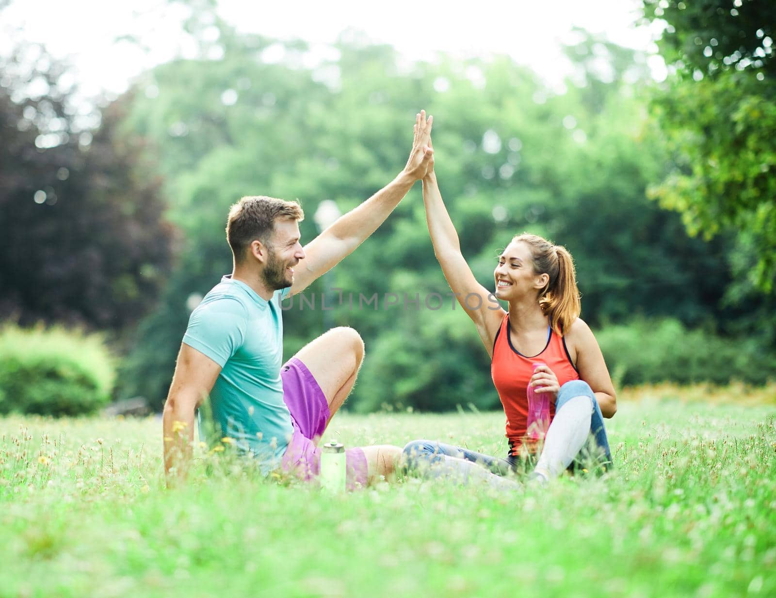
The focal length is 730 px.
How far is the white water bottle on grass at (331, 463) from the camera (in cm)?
393.9
